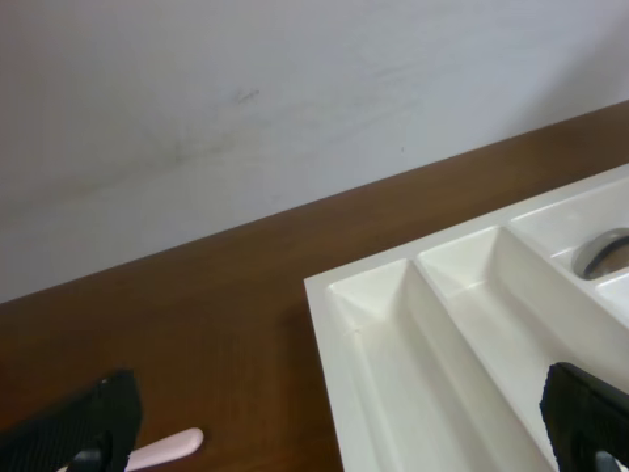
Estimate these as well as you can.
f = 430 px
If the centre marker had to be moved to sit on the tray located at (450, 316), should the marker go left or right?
Right.

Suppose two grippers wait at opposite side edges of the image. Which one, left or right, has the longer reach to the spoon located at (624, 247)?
Left.

